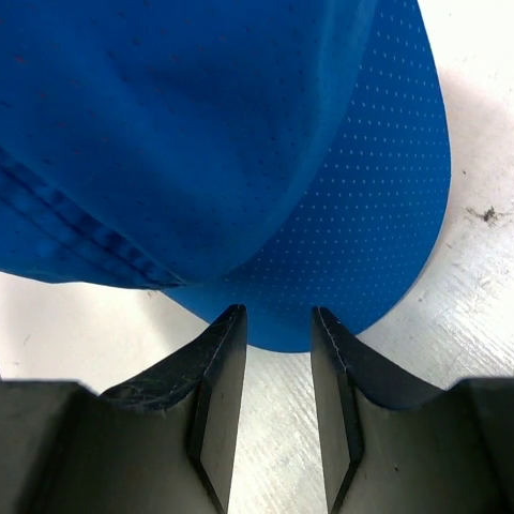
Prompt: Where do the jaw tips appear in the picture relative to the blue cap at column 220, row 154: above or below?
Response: Below.

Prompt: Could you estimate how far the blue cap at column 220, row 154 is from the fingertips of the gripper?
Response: 7.4 centimeters.

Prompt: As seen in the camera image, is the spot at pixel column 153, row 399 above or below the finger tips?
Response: Below.

